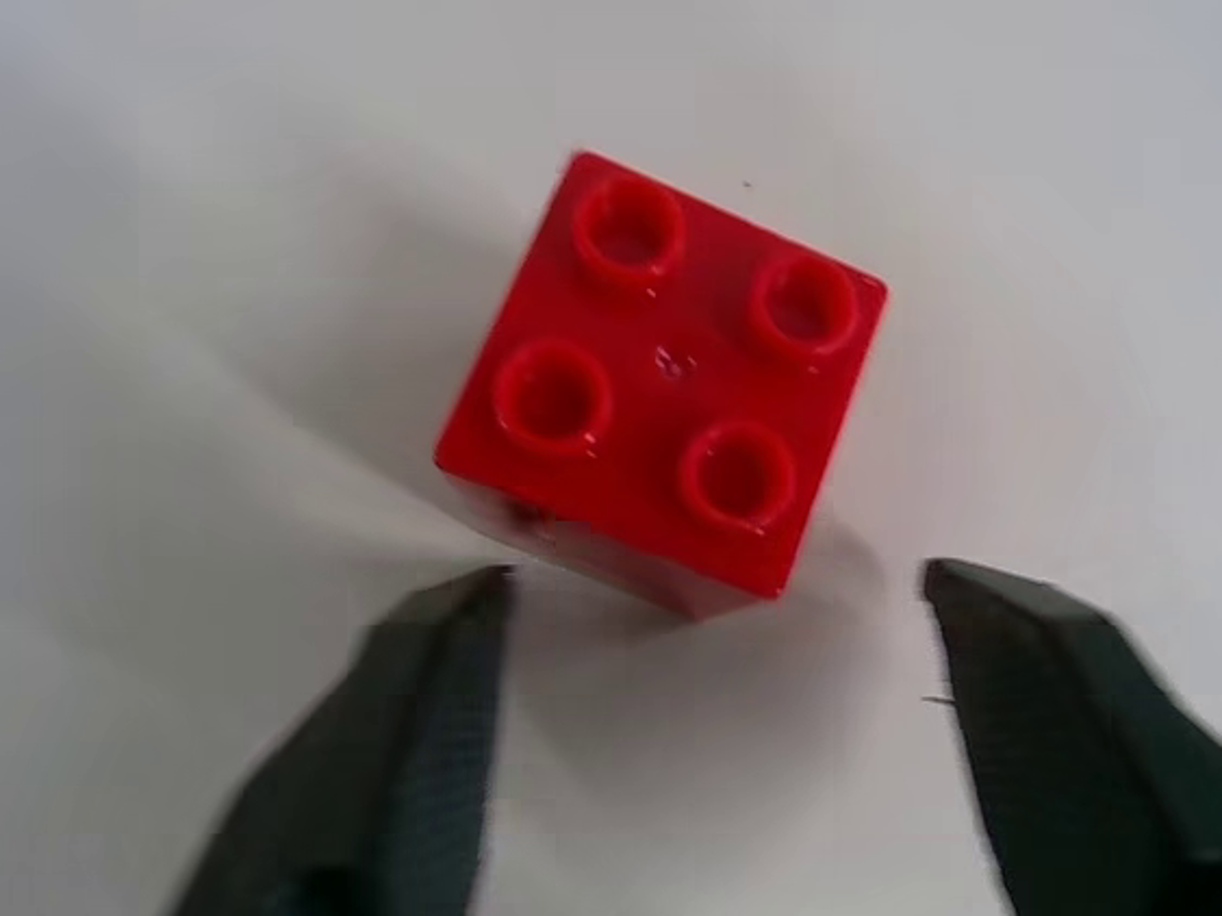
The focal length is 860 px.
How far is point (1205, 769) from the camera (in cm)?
6.5
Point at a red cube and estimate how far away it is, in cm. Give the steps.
Pixel: (643, 428)
Edge pixels: (495, 323), (823, 467)
Size in pixels = sqrt((823 - 495)**2 + (467 - 323)**2) = 358 px
Real size ~ 3.5 cm
Distance = focal length * real size / size in pixels = 860 * 3.5 / 358 = 8.4 cm
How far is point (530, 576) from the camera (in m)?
0.107
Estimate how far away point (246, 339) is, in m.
0.109
